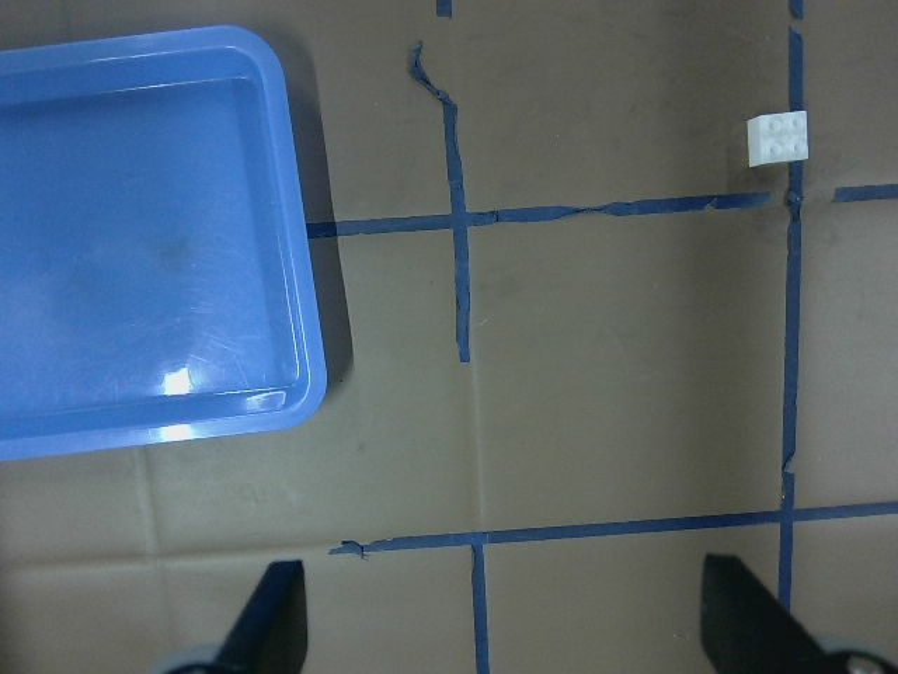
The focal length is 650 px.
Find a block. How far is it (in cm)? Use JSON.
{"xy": [778, 136], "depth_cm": 43.1}
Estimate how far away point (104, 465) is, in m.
0.48
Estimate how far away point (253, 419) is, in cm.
44.8
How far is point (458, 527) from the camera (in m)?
0.49
